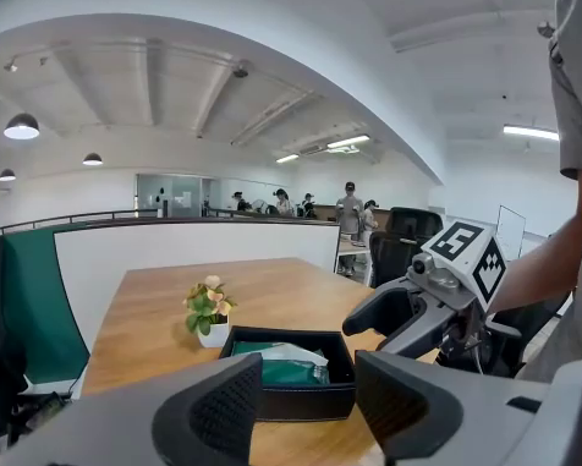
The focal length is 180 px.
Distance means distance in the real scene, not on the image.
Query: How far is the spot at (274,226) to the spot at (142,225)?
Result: 0.73m or so.
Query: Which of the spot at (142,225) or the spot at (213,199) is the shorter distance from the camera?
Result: Closer: the spot at (142,225)
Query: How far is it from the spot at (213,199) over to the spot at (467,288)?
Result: About 6.07m.
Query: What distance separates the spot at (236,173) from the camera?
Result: Around 6.03m.
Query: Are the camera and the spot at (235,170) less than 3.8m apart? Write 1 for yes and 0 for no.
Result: 0
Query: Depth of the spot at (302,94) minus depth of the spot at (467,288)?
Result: Roughly 3.11m farther from the camera.
